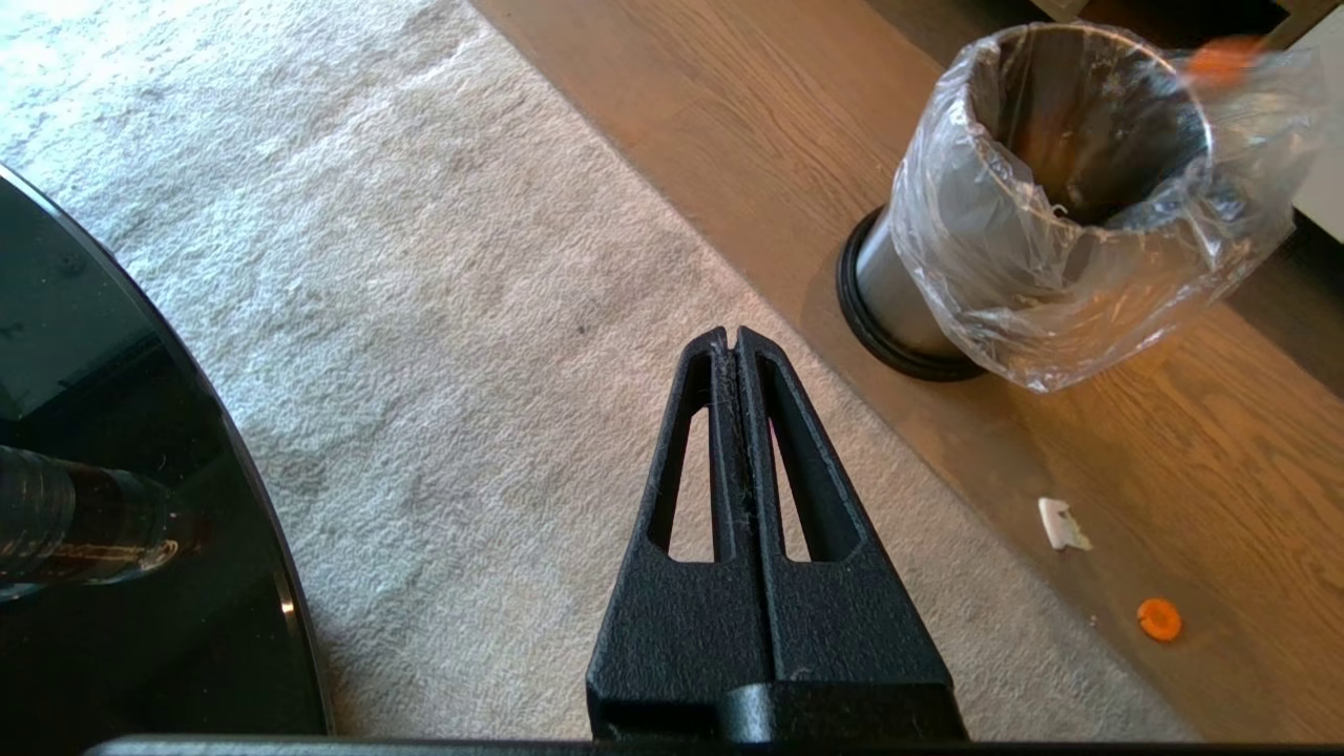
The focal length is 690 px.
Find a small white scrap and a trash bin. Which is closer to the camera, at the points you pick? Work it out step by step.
Small white scrap: pixel (1066, 537), depth ≈ 74.0 cm
Trash bin: pixel (1024, 227), depth ≈ 50.3 cm
Depths: 50.3 < 74.0
Closer: trash bin
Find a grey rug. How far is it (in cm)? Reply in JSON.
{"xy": [436, 290], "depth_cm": 80.2}
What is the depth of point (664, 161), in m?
0.875
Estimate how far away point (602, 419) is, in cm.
76.2
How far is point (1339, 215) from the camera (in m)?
0.713
